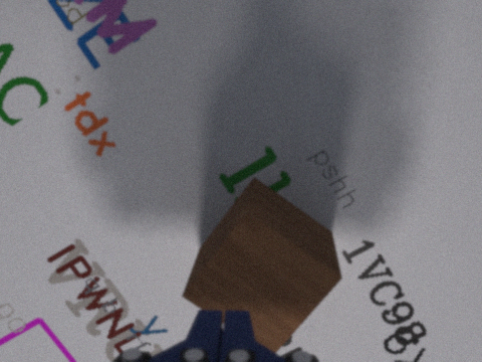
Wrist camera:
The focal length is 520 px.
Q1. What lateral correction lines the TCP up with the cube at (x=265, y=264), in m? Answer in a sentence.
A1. The horizontal offset in the image from the tool tip to the cube at (x=265, y=264) is 0.012 meters to the right.

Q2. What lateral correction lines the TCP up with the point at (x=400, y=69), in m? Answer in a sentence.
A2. The horizontal offset in the image from the tool tip to the point at (x=400, y=69) is 0.059 meters to the right.

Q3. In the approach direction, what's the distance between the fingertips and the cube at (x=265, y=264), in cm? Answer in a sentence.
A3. Along where the gripper points, the separation between its tips and the cube at (x=265, y=264) is 2.3 centimeters.

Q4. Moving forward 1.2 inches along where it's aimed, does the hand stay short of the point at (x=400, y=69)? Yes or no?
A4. yes

